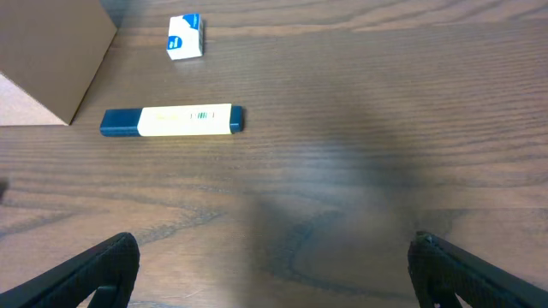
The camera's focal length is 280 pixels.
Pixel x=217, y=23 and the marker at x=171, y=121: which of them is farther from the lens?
Pixel x=217, y=23
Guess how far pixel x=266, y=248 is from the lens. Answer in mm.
179 mm
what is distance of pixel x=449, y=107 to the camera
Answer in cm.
21.6 cm
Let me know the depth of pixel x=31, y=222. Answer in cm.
20.6 cm
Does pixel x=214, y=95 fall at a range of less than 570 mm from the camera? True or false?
True
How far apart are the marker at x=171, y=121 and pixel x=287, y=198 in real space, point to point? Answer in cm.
11.0 cm
